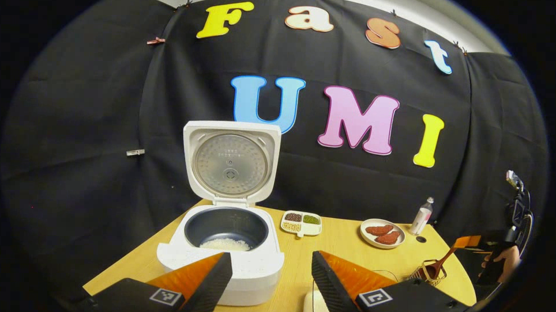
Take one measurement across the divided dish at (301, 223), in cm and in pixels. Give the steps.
True span ≈ 16.2 cm
Edges: (280, 222), (322, 226)
Apparent span = √((322 − 280)² + (226 − 222)²) = 42 px
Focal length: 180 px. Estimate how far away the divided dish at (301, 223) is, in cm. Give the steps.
Distance = focal length × true span / apparent span = 180 × 16.2 / 42 = 69.4 cm
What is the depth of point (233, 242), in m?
0.484
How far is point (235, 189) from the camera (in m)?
0.505
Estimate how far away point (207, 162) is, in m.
0.464
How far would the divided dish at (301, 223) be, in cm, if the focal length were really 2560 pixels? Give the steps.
Distance = focal length × true span / apparent span = 2560 × 16.2 / 42 = 987.4 cm
